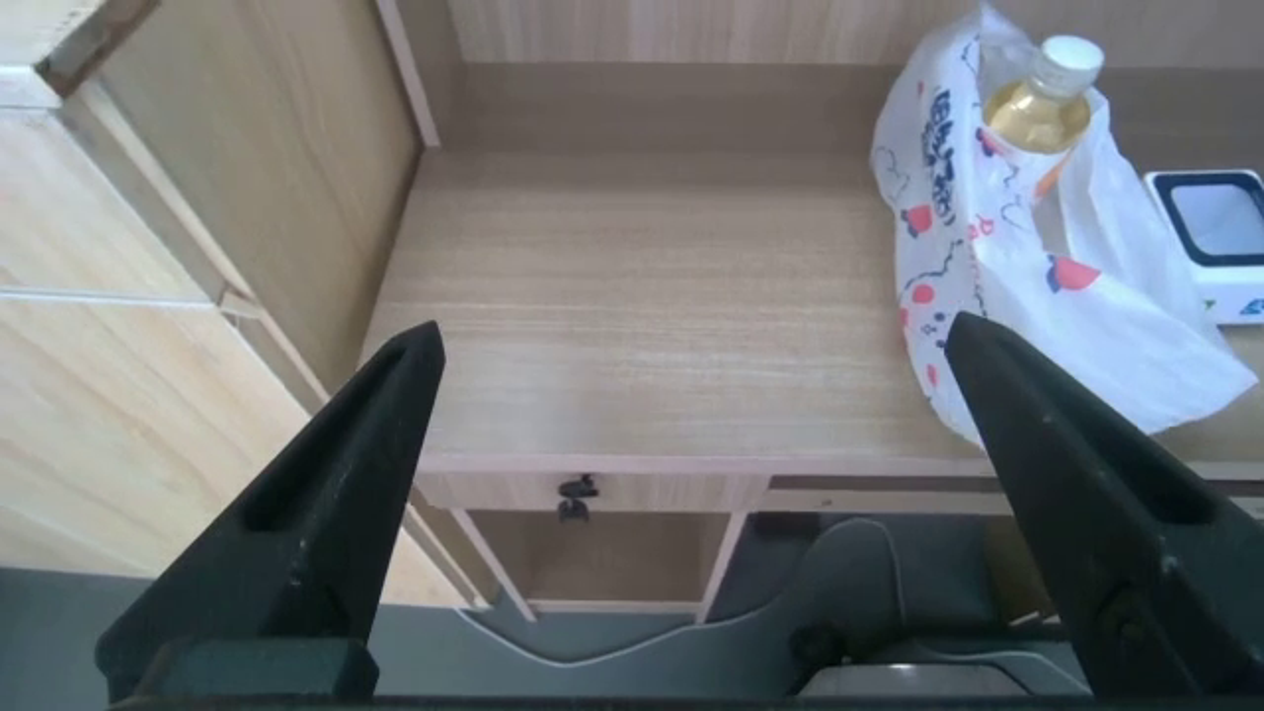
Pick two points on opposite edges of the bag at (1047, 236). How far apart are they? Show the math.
Physical size ≈ 16.8 cm
Endpoints: (899, 317), (1142, 185)
Size in the image = sqrt((1142 - 899)^2 + (317 - 185)^2) = 277 px
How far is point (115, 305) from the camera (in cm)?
33.8
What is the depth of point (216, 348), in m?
0.366
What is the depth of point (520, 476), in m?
0.439
